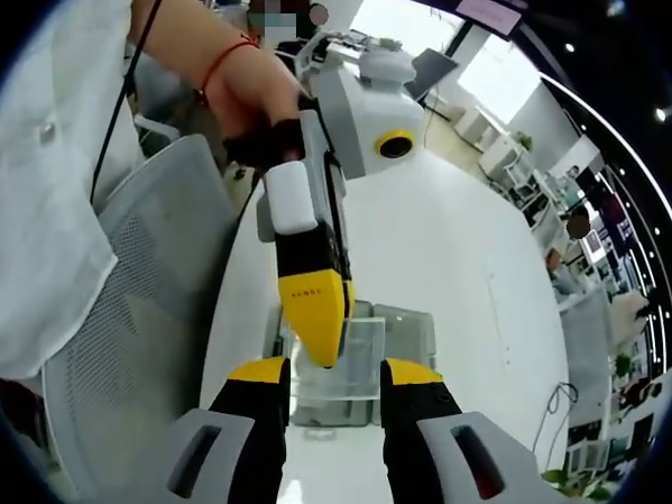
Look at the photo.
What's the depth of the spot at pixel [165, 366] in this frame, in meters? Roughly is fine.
It's roughly 0.18 meters from the lens.
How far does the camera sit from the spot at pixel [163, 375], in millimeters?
It's roughly 176 millimeters from the lens.
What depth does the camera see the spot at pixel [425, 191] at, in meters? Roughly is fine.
It's about 0.59 meters away.
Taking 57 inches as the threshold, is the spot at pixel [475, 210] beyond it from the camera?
no
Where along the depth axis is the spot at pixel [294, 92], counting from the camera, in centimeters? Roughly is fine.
Around 12 centimeters.
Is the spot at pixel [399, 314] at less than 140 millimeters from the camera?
no
